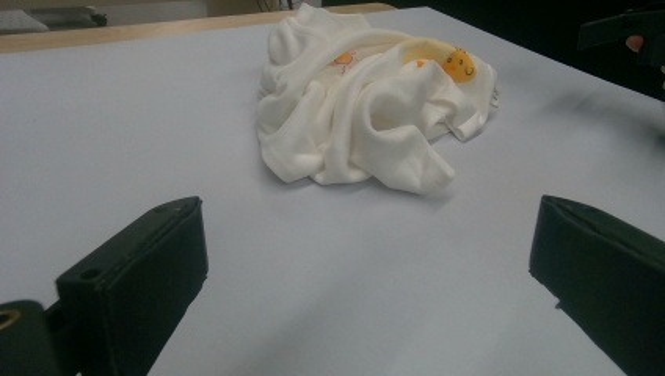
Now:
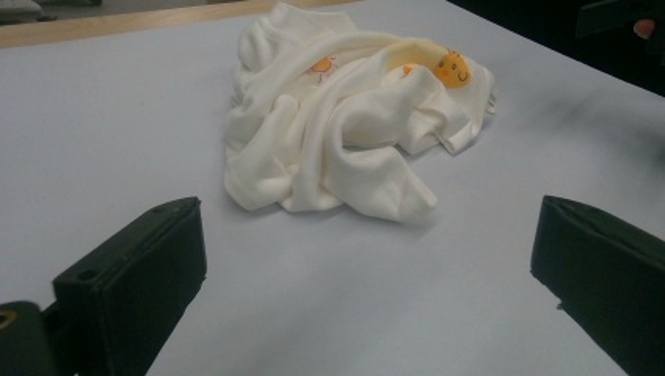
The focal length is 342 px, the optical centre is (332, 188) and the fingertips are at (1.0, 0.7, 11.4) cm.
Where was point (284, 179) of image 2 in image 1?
[316, 155]
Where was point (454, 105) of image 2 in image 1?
[462, 96]
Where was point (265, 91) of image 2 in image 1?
[298, 77]
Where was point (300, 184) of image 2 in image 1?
[331, 158]
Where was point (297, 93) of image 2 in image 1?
[324, 81]
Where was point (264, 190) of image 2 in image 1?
[299, 164]
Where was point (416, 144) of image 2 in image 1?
[430, 131]
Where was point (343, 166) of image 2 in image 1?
[372, 139]
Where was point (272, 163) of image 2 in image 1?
[306, 140]
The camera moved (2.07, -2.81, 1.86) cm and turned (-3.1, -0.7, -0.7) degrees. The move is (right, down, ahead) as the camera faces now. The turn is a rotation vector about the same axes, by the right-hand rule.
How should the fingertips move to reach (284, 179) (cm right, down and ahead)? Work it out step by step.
Match in image 1: (316, 155)
Lens distortion: small
Without the rotation = (316, 155) rotated by (3.1, 0.7, 0.7) degrees = (321, 136)
Shift in y = 136 − 179 = -43 px
Pixels from centre = 136 − 188 = -52 px
Depth = (focal length × move down − pixels from centre × move ahead) ÷ shift = (342 × (-2.81) − (-52) × 1.86) ÷ (-43) = (-961.02 − (-96.72)) ÷ (-43) = -864.3 ÷ (-43) = 20.1 cm
Right of the camera = (x − centre x) × depth ÷ focal length = (284 − 332) × 20.1 ÷ 342 = -2.8 cm
Down from the camera = (y − centre y) × depth ÷ focal length = (179 − 188) × 20.1 ÷ 342 = -0.5 cm
From the fingertips = (right, down, depth) − fingertips = (-2.8, -0.5, 20.1) − (1.0, 0.7, 11.4) = (-3.8, -1.2, 8.7) cm
Between the fingers? no
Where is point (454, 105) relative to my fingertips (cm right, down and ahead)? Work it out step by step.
Match in image 1: (462, 96)
Lens distortion: small
Without the rotation = (462, 96) rotated by (3.1, 0.7, 0.7) degrees = (470, 77)
Shift in y = 77 − 105 = -28 px
Pixels from centre = 77 − 188 = -111 px
Depth = (focal length × move down − pixels from centre × move ahead) ÷ shift = (342 × (-2.81) − (-111) × 1.86) ÷ (-28) = (-961.02 − (-206.46)) ÷ (-28) = -754.56 ÷ (-28) = 26.9 cm
Right of the camera = (x − centre x) × depth ÷ focal length = (454 − 332) × 26.9 ÷ 342 = 9.6 cm
Down from the camera = (y − centre y) × depth ÷ focal length = (105 − 188) × 26.9 ÷ 342 = -6.5 cm
From the fingertips = (right, down, depth) − fingertips = (9.6, -6.5, 26.9) − (1.0, 0.7, 11.4) = (8.6, -7.2, 15.5) cm
Between the fingers? no
